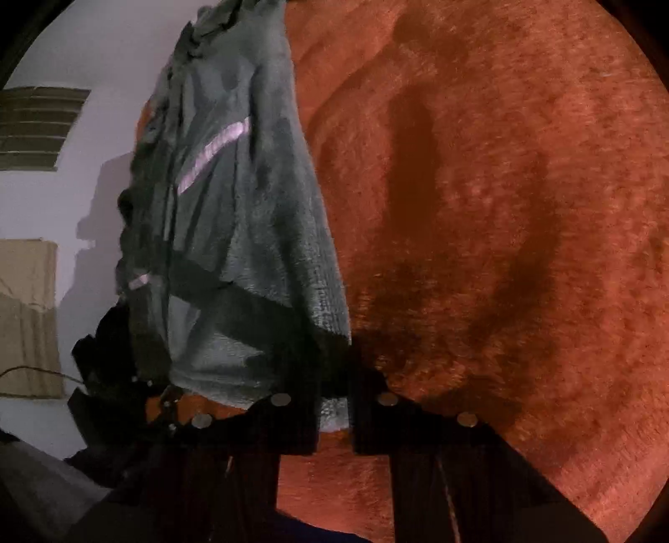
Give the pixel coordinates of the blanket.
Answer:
[502,209]

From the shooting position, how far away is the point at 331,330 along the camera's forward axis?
0.329 ft

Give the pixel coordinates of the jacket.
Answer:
(243, 234)

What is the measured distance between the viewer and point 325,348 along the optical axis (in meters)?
0.10

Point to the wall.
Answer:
(105, 84)

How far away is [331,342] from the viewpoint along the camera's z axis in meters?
0.10
